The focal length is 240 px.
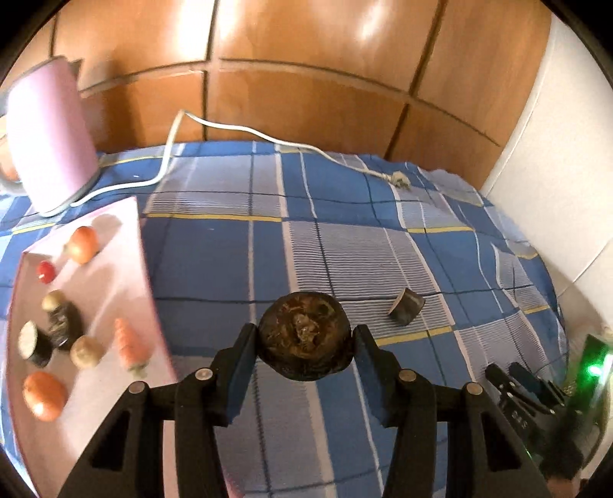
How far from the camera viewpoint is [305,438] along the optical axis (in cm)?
13.4

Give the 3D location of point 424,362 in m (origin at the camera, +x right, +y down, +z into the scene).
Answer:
(0.115, 0.091, 0.191)

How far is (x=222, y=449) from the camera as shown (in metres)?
0.117

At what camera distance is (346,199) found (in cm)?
32.7

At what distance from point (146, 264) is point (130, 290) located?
3.5 centimetres

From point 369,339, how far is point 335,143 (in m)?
0.441

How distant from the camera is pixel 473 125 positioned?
388 mm

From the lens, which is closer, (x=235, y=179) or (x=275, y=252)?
(x=275, y=252)

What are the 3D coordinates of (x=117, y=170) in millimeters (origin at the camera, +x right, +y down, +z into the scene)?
(-314, -162, 278)

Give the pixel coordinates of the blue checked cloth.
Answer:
(238,248)

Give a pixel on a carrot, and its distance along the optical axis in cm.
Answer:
[129, 346], 12.7 cm

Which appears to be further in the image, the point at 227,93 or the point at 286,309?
the point at 227,93

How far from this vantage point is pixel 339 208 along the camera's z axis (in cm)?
31.1

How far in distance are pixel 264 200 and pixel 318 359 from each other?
0.777 ft

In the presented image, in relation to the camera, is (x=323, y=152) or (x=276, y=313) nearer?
(x=276, y=313)

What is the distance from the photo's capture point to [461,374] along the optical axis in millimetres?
185

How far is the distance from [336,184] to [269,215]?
0.406 ft

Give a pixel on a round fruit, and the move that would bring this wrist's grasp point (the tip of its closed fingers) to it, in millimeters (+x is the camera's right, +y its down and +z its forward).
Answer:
(304, 336), offset (0, -5, -31)

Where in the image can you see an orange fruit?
(43, 395)

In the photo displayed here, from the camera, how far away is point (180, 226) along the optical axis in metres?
0.233

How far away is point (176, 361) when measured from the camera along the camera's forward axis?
15.0 centimetres

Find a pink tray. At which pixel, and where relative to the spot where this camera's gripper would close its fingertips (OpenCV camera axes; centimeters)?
(115, 280), offset (-18.0, -2.2, 4.0)
